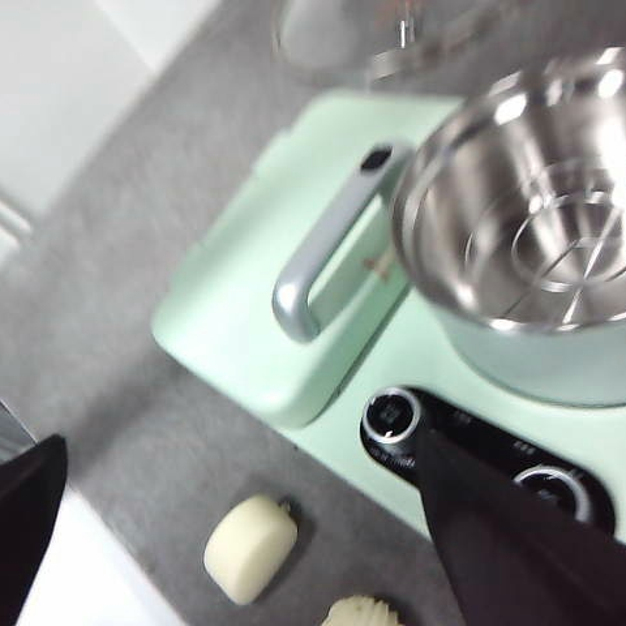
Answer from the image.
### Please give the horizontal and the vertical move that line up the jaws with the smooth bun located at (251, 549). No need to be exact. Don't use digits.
right one centimetre, down twenty centimetres

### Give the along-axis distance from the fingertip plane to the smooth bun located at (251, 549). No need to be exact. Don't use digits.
nineteen centimetres

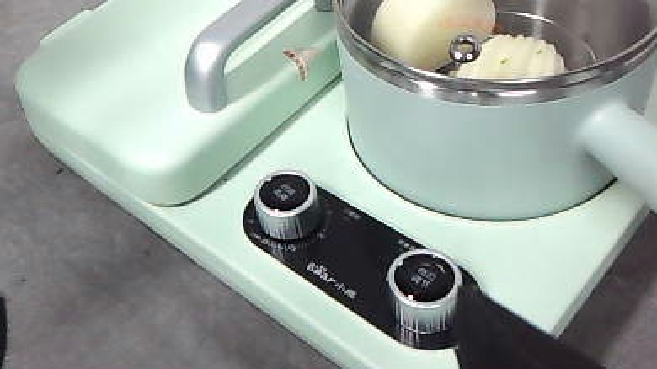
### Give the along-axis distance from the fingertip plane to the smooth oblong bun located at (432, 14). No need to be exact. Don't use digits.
thirty centimetres

